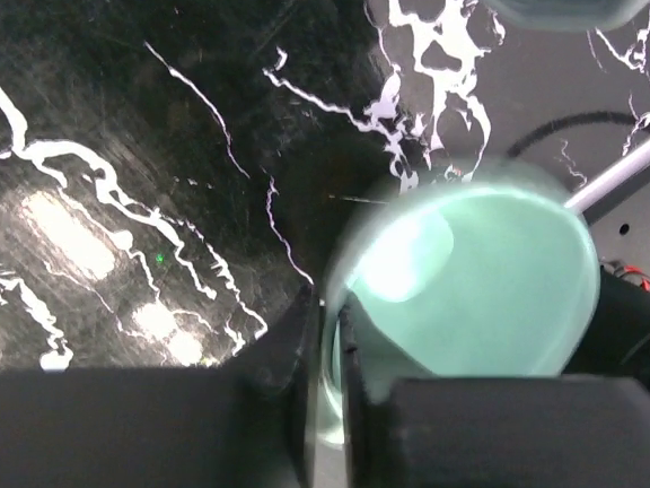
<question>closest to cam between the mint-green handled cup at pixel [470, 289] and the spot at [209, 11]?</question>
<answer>the spot at [209, 11]</answer>
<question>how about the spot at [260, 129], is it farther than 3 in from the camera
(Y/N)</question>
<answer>Y</answer>
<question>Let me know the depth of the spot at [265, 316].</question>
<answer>about 18.7 cm</answer>
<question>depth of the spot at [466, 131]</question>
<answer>about 18.3 cm</answer>
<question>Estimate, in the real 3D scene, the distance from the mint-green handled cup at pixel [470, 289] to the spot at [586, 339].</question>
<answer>about 4.7 cm</answer>
